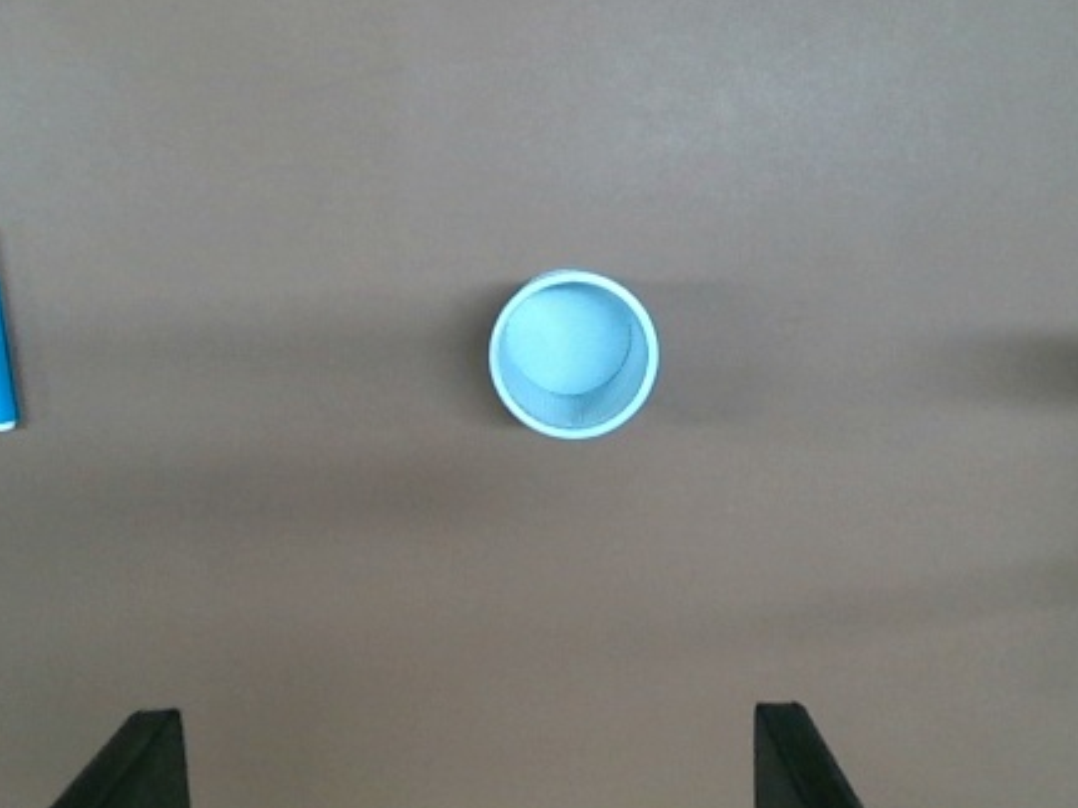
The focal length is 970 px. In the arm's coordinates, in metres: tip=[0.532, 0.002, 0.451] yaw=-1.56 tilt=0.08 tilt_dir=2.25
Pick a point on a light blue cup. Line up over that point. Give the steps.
Light blue cup: pixel (575, 352)
Going straight down, the gripper lands at: (554, 348)
Offset right in the picture: about 0.012 m
Offset up in the picture: about -0.003 m
Picture right, in the arm's axes = (cos(yaw), sin(yaw)) = (cos(-1.56), sin(-1.56)) = (0.011, -1.000)
Picture up, in the arm's axes = (-sin(yaw), cos(yaw)) = (1.000, 0.011)
Move = offset right * picture right + offset up * picture up = 0.012 * (0.011, -1.000) + (-0.003) * (1.000, 0.011) = (-0.003, -0.012) m
Goal = tip + move = (0.532, 0.002) + (-0.003, -0.012) = (0.529, -0.010) m
Length of the move = sqrt((-0.003)^2 + (-0.012)^2) = 0.012 m
Lined up already (within 0.02 m)? 0.012 < 0.02, so yes
